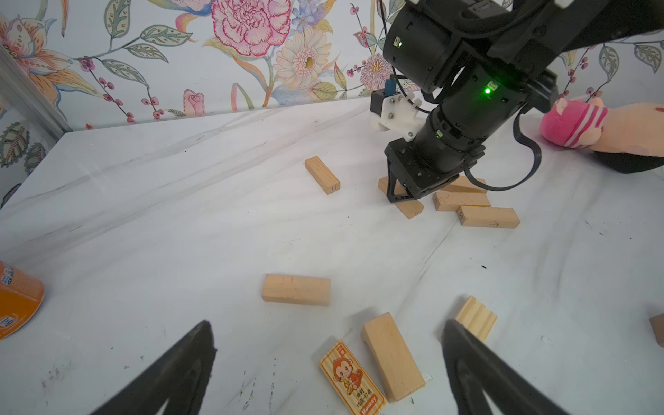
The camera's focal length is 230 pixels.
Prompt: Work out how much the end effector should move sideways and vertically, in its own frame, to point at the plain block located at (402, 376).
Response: right 0.064 meters and down 0.124 meters

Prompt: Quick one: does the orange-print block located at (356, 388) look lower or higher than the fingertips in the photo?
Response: lower

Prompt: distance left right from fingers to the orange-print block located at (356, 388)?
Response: right 0.025 meters

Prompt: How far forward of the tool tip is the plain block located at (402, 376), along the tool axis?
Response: 0.051 meters

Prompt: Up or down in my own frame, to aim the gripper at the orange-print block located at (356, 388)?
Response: down

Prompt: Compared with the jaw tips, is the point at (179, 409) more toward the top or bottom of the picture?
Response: bottom

